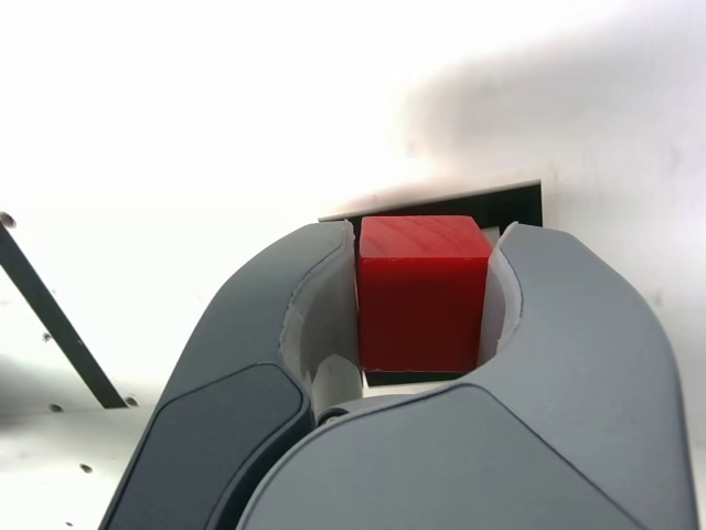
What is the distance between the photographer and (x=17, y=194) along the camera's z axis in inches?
8.63

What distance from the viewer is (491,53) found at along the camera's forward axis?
158mm

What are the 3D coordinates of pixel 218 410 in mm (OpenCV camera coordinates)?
(-21, 23, 69)

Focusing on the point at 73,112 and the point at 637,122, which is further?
the point at 73,112

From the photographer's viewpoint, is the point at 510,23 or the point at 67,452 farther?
the point at 67,452

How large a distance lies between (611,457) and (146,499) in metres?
0.06

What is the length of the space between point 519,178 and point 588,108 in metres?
0.04

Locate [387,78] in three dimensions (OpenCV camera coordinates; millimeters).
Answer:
(15, -73, 167)

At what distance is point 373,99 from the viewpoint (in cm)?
17.2

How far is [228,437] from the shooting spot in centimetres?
6.5

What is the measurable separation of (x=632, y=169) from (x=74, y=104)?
240mm

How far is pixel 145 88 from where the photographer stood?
0.600ft

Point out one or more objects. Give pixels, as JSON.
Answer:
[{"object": "red cube", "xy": [421, 293]}]

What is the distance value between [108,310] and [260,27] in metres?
0.18

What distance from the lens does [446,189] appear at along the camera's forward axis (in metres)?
0.18

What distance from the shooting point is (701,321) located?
0.653 feet

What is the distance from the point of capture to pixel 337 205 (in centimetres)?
19.6

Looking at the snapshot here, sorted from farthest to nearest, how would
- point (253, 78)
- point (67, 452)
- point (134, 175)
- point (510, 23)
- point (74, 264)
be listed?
point (67, 452), point (74, 264), point (134, 175), point (253, 78), point (510, 23)
